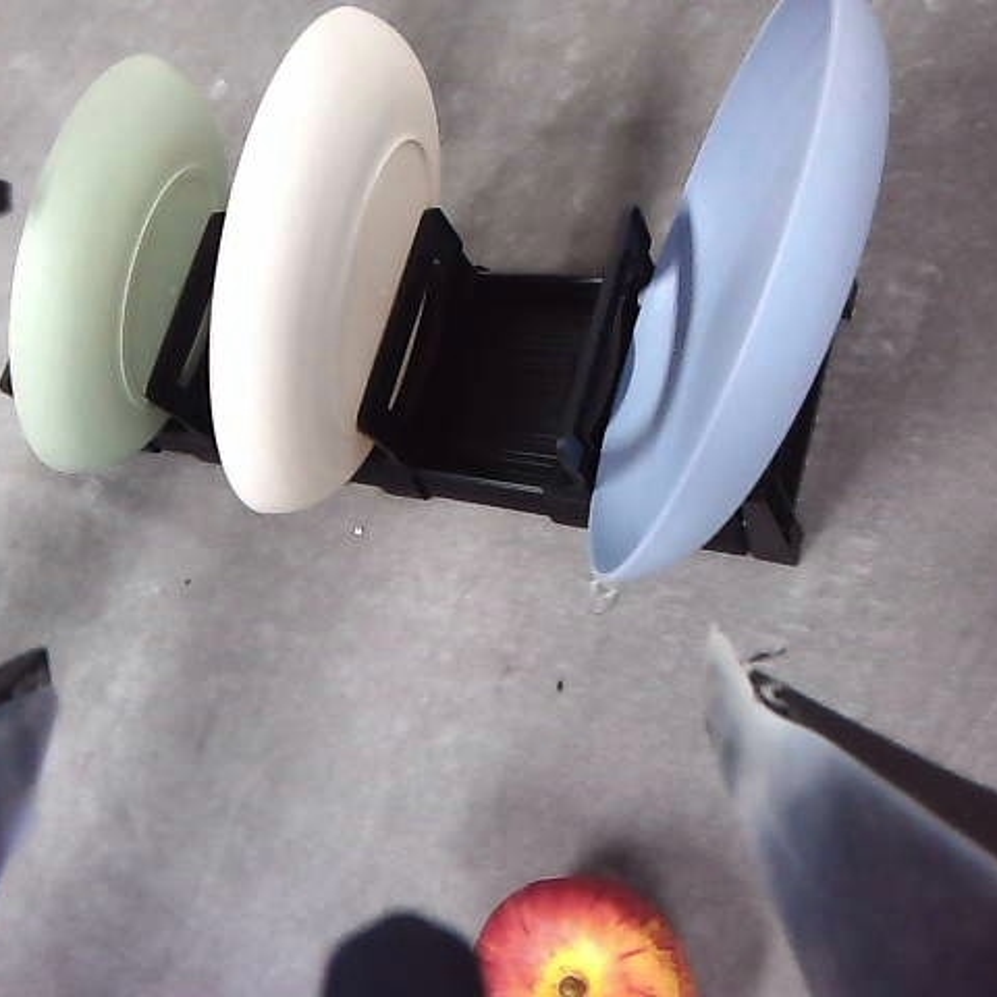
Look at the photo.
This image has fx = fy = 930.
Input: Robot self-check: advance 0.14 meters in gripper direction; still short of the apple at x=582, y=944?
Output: No.
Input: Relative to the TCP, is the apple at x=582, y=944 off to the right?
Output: Yes.
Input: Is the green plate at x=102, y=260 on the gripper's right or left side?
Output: Left, I think.
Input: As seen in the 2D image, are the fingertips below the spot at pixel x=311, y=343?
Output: Yes.
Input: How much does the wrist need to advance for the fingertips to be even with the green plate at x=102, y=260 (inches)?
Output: About 11.1 inches.
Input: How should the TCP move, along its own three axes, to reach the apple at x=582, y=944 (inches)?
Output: Shift 2.4 inches right, 6.5 inches down and 4.3 inches forward.
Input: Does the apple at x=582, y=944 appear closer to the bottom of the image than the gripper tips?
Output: Yes.
